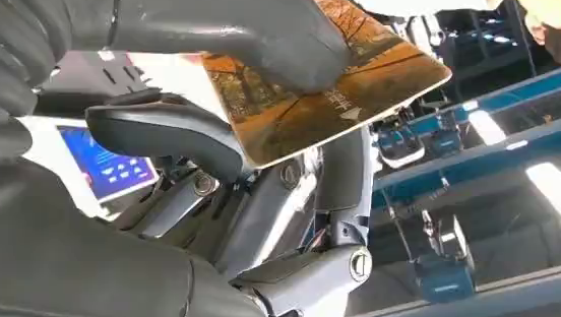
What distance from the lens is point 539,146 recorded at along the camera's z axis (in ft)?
11.830

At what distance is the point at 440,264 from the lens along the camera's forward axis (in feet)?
6.809

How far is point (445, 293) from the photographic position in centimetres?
209.6

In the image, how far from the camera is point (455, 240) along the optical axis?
79.85 inches

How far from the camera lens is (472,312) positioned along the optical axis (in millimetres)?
2155

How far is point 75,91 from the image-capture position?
1251 millimetres

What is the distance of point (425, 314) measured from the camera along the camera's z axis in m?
2.242
